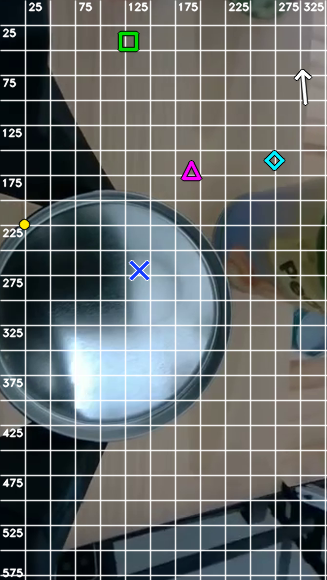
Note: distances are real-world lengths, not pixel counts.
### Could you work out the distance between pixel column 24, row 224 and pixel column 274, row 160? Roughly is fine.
~182 millimetres

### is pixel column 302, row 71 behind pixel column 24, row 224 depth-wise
yep

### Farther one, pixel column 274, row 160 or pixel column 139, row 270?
pixel column 274, row 160

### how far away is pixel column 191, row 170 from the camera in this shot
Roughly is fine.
~190 millimetres

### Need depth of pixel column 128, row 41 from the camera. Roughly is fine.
~168 millimetres

